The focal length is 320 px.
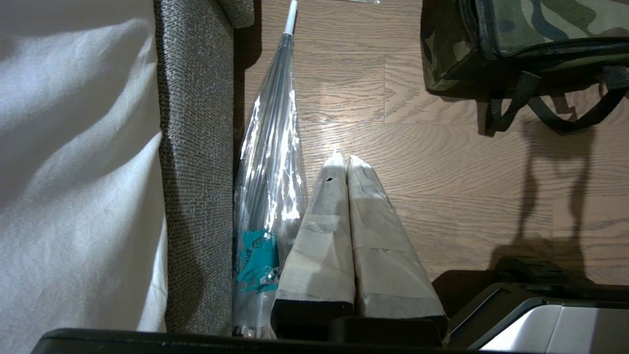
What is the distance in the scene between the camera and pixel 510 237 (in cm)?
58.3

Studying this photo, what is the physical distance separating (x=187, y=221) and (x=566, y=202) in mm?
650

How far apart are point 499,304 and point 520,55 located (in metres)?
0.321

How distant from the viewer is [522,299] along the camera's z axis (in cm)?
34.3

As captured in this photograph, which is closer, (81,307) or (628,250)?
(81,307)

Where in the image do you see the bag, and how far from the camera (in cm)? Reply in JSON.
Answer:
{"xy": [530, 34], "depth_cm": 41.6}

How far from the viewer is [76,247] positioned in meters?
0.171

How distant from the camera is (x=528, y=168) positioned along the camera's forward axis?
585 mm

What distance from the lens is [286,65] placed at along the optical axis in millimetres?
578

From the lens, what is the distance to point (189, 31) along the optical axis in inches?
12.41

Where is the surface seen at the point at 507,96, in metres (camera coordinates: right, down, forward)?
(0.350, -0.154, 0.570)

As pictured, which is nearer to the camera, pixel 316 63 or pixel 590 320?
pixel 590 320

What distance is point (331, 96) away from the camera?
597 millimetres

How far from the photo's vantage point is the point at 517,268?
1.714 feet

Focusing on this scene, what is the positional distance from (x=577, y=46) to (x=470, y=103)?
7.27 inches

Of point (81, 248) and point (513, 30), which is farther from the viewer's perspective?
point (513, 30)

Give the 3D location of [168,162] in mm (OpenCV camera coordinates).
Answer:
(-132, -18, 288)

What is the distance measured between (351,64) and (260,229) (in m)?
0.347
